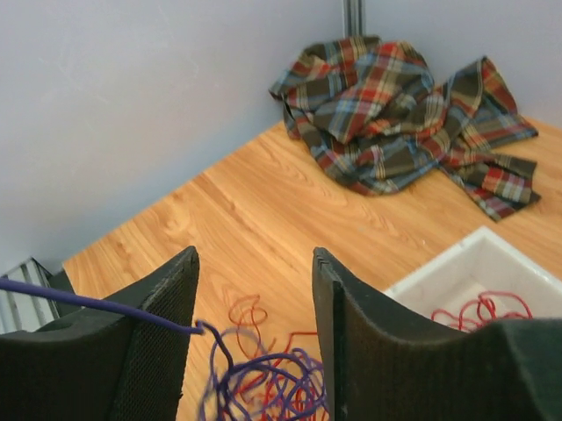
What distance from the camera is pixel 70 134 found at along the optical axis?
1.760 ft

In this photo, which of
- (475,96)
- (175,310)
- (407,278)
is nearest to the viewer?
(175,310)

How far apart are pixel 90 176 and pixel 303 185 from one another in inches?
13.28

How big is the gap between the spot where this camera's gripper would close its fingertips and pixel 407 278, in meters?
0.27

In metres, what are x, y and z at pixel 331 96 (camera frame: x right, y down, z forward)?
(0.085, -0.193, 0.642)

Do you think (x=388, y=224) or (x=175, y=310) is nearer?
(x=175, y=310)

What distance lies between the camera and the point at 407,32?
0.69 metres

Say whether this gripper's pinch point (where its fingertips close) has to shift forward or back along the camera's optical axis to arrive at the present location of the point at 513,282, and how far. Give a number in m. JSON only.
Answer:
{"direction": "forward", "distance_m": 0.238}

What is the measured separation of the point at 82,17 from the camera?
1.554ft

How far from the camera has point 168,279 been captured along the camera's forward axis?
0.11 m

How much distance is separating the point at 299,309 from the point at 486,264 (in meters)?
0.21

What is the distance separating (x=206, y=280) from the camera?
0.51m

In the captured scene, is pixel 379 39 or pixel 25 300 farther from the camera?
pixel 379 39

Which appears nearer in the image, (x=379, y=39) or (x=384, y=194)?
(x=384, y=194)

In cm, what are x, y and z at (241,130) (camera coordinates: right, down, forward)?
(-7.8, -15.6, 73.0)

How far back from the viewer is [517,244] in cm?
46.7

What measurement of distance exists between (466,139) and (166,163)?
0.49 meters

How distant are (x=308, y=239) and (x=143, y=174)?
31.5cm

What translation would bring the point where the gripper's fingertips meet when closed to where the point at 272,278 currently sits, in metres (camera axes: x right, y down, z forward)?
(-0.001, 0.070, 0.346)

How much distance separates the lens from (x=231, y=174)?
64.5 cm

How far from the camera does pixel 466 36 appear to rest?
613mm

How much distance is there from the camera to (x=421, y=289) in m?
0.39

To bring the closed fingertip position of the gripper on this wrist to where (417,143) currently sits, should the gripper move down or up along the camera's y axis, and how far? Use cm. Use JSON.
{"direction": "up", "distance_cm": 11.8}

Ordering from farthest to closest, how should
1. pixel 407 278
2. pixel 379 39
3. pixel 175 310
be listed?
pixel 379 39, pixel 407 278, pixel 175 310

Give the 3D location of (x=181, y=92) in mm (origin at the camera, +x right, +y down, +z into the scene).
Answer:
(-164, -194, 613)

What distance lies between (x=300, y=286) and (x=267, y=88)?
16.20 inches

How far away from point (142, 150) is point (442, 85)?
53.1 cm
